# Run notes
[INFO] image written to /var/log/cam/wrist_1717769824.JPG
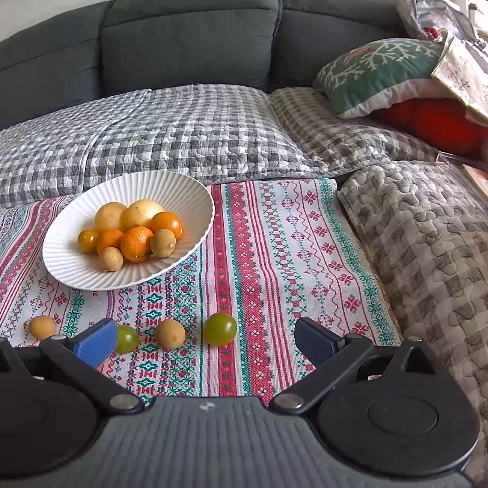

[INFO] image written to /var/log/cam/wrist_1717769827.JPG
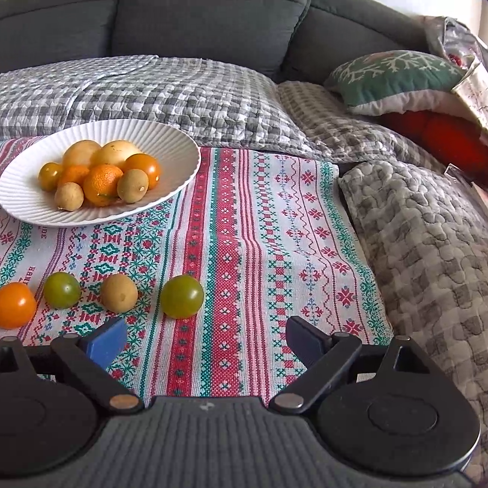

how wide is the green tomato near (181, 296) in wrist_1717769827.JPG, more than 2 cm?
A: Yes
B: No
A
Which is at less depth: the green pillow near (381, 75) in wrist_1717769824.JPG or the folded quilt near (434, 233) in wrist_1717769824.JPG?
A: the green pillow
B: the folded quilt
B
